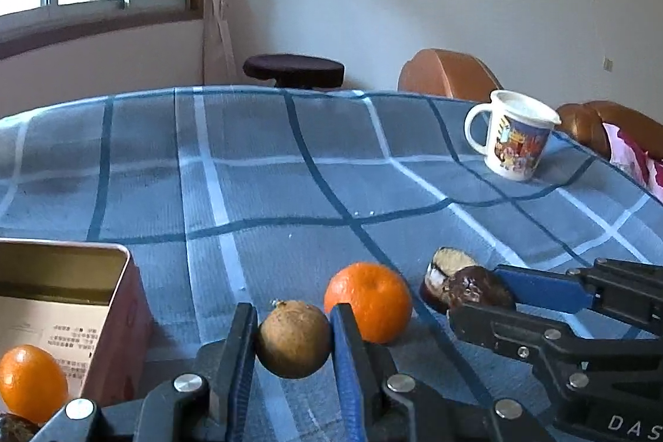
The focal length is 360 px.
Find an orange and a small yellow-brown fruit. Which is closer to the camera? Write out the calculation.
Orange: pixel (375, 291), depth: about 17.7 cm
Small yellow-brown fruit: pixel (293, 339), depth: about 10.1 cm
Depths: 10.1 < 17.7
Closer to the camera: small yellow-brown fruit
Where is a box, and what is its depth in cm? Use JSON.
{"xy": [68, 272], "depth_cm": 18.1}
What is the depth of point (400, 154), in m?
0.412
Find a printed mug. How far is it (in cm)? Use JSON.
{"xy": [522, 123], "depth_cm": 35.3}
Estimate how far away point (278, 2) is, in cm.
219.7
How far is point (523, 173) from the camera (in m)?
0.393
